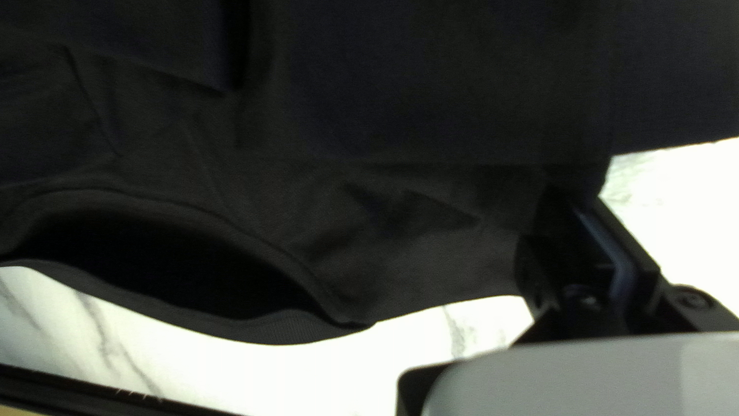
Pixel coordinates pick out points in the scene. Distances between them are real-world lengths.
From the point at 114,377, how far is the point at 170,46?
225mm

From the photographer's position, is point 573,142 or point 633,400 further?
point 573,142

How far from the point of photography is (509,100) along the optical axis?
0.420 feet

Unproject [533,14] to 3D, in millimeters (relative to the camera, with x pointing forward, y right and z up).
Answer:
(120, 38, 45)

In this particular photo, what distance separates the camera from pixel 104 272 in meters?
0.199

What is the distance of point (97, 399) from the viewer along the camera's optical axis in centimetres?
29.1

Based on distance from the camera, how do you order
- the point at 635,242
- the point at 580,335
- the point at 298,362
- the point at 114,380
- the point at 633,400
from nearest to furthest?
the point at 633,400
the point at 580,335
the point at 635,242
the point at 298,362
the point at 114,380

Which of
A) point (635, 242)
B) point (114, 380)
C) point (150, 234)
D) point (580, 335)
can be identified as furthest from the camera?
point (114, 380)

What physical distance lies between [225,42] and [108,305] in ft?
0.578

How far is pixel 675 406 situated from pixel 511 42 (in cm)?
8.7

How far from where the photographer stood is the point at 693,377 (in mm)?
71

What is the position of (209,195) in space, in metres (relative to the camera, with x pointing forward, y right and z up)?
(0.184, -0.058, 0.004)

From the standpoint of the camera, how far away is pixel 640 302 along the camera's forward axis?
116mm

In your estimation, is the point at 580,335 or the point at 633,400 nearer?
the point at 633,400

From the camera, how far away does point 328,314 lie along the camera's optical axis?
186mm

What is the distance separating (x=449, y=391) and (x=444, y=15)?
9.0 cm

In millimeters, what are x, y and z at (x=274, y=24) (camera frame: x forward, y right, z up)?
(132, -24, 47)

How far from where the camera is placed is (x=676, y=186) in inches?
6.34

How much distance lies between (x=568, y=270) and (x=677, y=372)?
0.055m

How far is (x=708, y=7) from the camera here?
0.378 ft

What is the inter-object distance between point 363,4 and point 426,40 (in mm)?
18

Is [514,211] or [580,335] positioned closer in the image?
[580,335]

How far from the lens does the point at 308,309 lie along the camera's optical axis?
187 millimetres
